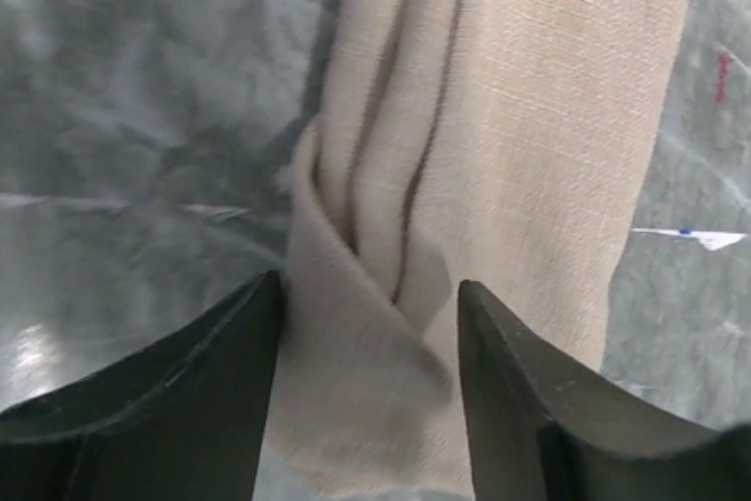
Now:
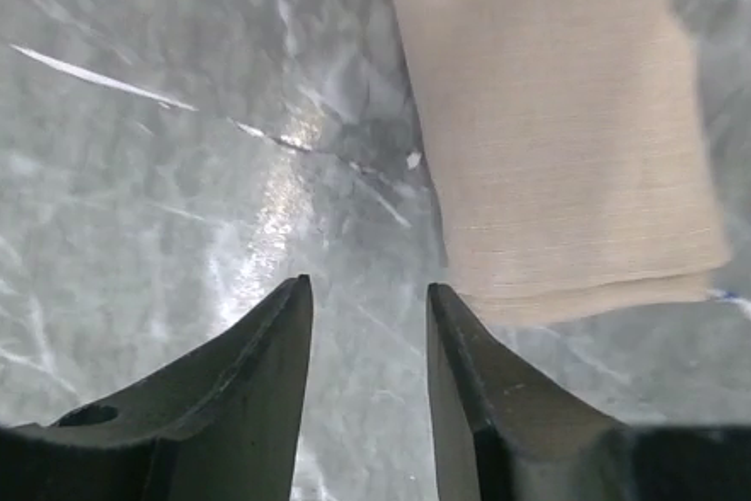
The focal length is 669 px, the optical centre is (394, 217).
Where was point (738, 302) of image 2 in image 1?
[693, 236]
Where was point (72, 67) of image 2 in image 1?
out of view
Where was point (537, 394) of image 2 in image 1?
on the gripper
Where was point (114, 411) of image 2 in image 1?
on the gripper
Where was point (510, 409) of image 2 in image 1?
on the gripper
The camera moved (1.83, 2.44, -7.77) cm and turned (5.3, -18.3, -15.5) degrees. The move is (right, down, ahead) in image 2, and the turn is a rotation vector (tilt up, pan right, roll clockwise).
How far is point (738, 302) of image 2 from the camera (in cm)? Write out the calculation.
Same point in image 1: (693, 236)
Lens distortion: small
Corrected for the turn = (693, 236) rotated by (-5.3, 18.3, 15.5) degrees = (977, 443)
Disparity in x = 977 - 738 = 239 px
Pixels from centre = 977 - 394 = 583 px
Depth = (focal length * move right - pixels from centre * move ahead) / disparity = (669 * 1.83 - 583 * (-7.77)) / 239 = (1224.27 - (-4529.91)) / 239 = 5754.18 / 239 = 24.1 cm
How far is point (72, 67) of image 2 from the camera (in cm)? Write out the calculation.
Same point in image 1: out of view, so can't triangulate
Depth ≈ 22.4 cm
